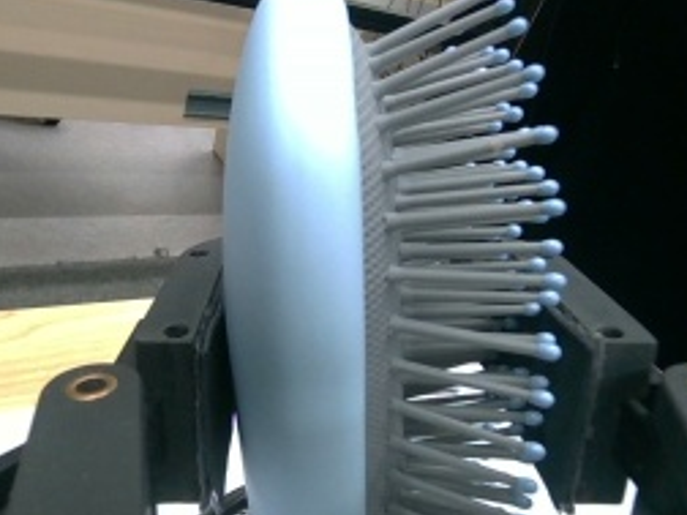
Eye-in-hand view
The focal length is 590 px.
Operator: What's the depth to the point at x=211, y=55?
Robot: 1294 mm
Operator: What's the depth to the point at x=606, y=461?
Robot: 85 mm
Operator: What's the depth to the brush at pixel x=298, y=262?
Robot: 72 mm
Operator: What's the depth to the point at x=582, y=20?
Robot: 1258 mm
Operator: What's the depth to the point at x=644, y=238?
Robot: 1254 mm
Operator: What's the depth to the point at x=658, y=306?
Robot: 1233 mm
